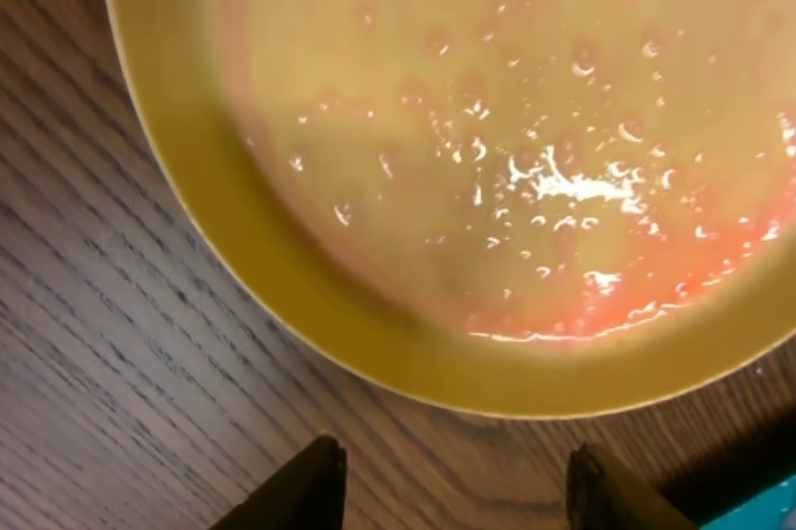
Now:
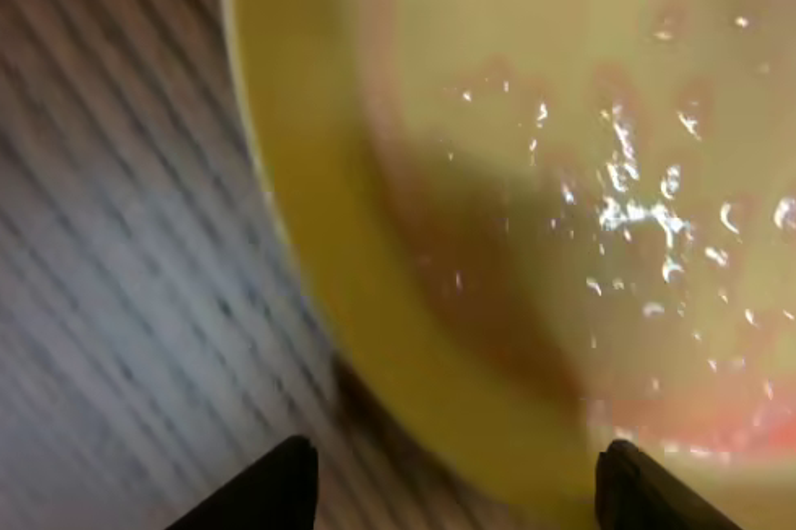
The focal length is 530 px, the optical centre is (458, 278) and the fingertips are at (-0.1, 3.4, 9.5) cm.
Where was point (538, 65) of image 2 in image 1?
[358, 85]
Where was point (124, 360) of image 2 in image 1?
[116, 346]
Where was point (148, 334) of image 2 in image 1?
[130, 324]
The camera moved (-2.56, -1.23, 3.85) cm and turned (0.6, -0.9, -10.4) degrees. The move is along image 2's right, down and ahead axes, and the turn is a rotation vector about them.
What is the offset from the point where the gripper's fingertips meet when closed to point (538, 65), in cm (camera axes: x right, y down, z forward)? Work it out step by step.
Match in image 1: (358, 85)
Lens distortion: small
Without the rotation = (358, 85) rotated by (-0.6, 0.9, 10.4) degrees = (403, 78)
Parallax in x = 403 - 538 = -135 px
Pixels from centre = 403 - 458 = -55 px
Depth = (focal length · move right - pixels from centre · move ahead) / parallax = (530 · (-2.56) - (-55) · 3.85) / (-135) = (-1356.8 - (-211.75)) / (-135) = -1145.05 / (-135) = 8.5 cm
Right of the camera = (x - centre x) · depth / focal length = (538 - 458) · 8.5 / 530 = 1.3 cm
Down from the camera = (y - centre y) · depth / focal length = (65 - 278) · 8.5 / 530 = -3.4 cm
Offset = (right, down, depth) - fingertips = (1.3, -3.4, 8.5) - (-0.1, 3.4, 9.5) = (1.4, -6.8, -1.0) cm
Between the fingers? no
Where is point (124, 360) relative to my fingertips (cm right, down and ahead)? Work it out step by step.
Match in image 1: (116, 346)
Lens distortion: small
Without the rotation = (116, 346) rotated by (-0.6, 0.9, 10.4) degrees = (120, 289)
Parallax in y = 289 - 360 = -71 px
Pixels from centre = 289 - 278 = 11 px
Depth = (focal length · move down - pixels from centre · move ahead) / parallax = (530 · (-1.23) - 11 · 3.85) / (-71) = (-651.9 - 42.35) / (-71) = -694.25 / (-71) = 9.8 cm
Right of the camera = (x - centre x) · depth / focal length = (124 - 458) · 9.8 / 530 = -6.2 cm
Down from the camera = (y - centre y) · depth / focal length = (360 - 278) · 9.8 / 530 = 1.5 cm
Offset = (right, down, depth) - fingertips = (-6.2, 1.5, 9.8) - (-0.1, 3.4, 9.5) = (-6.1, -1.9, 0.3) cm
Between the fingers? no
